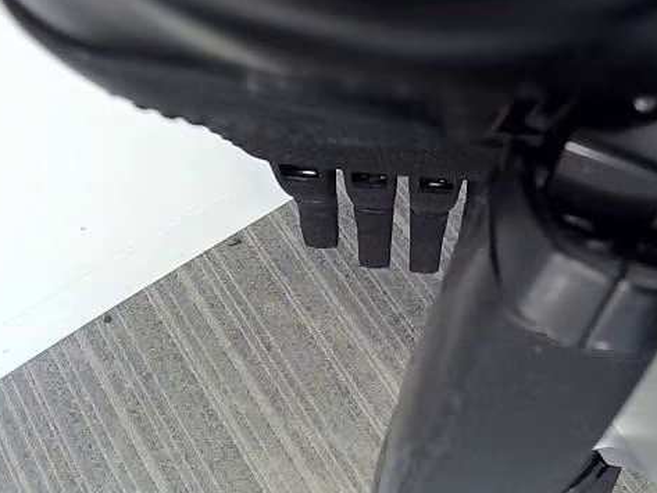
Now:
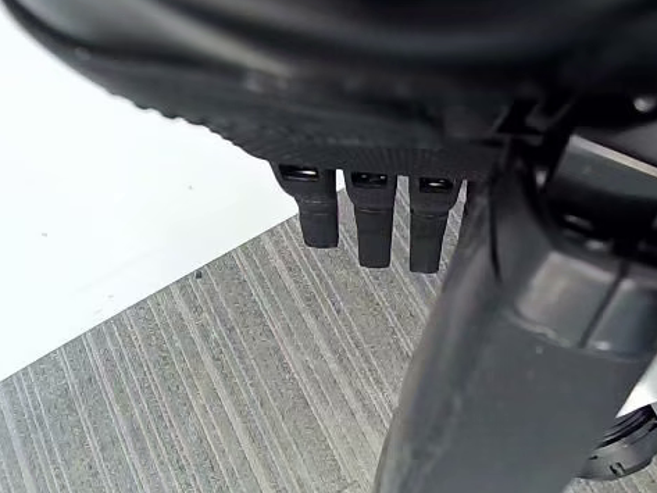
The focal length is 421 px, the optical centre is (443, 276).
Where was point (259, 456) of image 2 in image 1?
out of view
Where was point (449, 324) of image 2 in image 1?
on the gripper
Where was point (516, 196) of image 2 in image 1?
on the gripper
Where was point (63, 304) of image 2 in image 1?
out of view
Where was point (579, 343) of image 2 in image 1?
on the gripper
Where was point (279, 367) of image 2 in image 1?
[205, 414]
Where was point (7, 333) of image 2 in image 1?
out of view
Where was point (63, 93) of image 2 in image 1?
out of view
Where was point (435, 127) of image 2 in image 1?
on the gripper
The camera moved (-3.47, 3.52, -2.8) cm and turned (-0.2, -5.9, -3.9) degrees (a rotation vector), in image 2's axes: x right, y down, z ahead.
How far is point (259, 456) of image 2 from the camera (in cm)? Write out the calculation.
Match in image 1: out of view, so can't triangulate
Depth by eye ≈ 69.3 cm
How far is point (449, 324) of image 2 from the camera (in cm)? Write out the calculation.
Match in image 1: it moves with the camera, so can't triangulate
Depth by eye ≈ 7.1 cm
